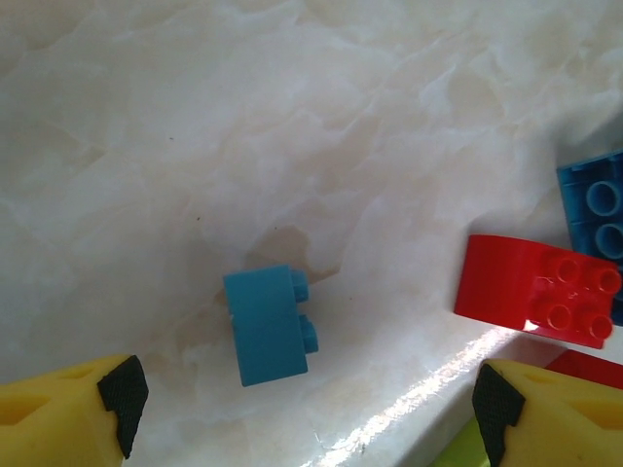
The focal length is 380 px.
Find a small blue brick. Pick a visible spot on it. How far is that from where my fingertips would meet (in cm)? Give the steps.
Where the fingertips would meet: at (308, 376), depth ≈ 9.4 cm
Small blue brick: at (268, 326), depth ≈ 10.8 cm
Ahead = object depth - fingertip depth = 10.8 - 9.4 = 1.4 cm
Right of the fingertips ≈ -1.1 cm
Down from the fingertips ≈ -0.9 cm
Straight-line distance = √(ahead² + right² + down²) = √(1.4² + (-1.1)² + (-0.9)²) = 2.0 cm
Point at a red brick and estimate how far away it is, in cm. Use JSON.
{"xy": [539, 292], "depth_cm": 13.2}
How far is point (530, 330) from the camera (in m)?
0.13
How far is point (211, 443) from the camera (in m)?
0.14
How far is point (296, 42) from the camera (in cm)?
14.6
